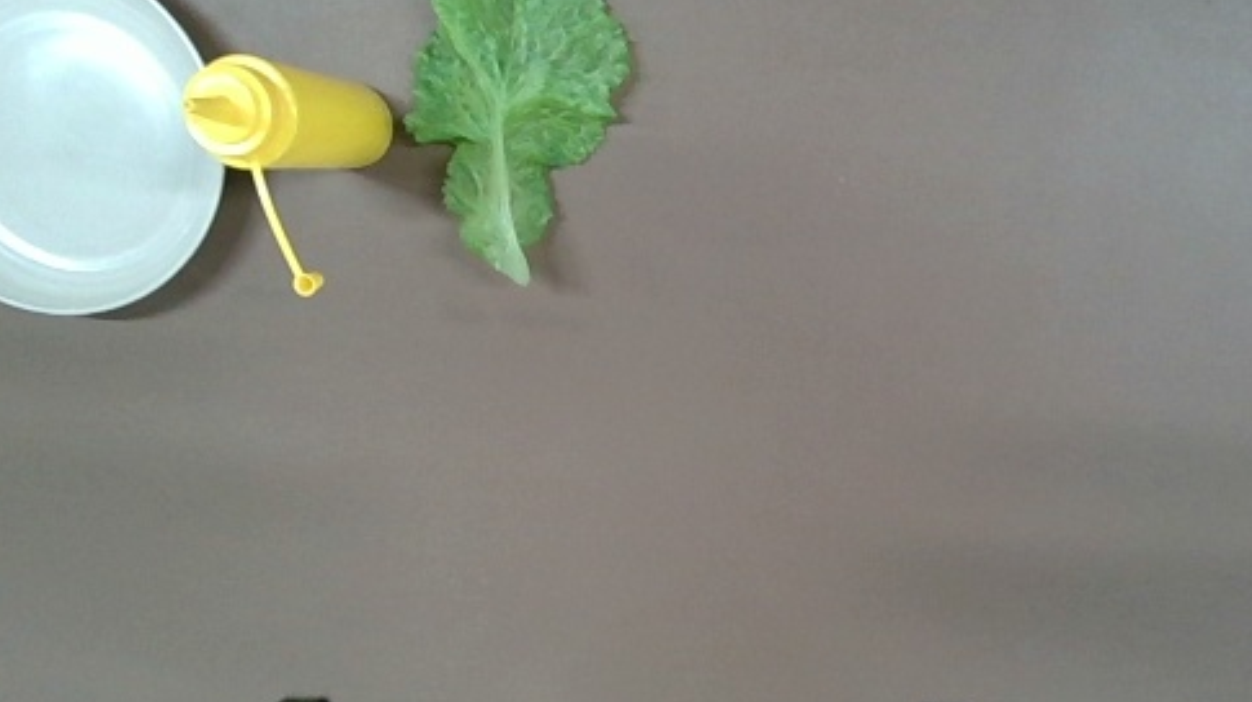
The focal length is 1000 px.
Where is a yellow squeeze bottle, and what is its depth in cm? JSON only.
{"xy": [262, 114], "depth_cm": 41.6}
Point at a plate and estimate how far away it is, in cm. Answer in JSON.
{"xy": [37, 156], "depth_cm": 56.5}
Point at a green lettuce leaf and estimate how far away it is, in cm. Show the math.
Pixel: (525, 63)
Edges: (417, 62), (590, 154)
Size in pixels = √((590 - 417)² + (154 - 62)²) = 196 px
Real size ≈ 10.8 cm
Depth = focal length · real size / size in pixels = 1000 · 10.8 / 196 = 55.1 cm
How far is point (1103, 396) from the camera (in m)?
0.579
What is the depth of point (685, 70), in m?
0.552
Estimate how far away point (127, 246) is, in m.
0.573
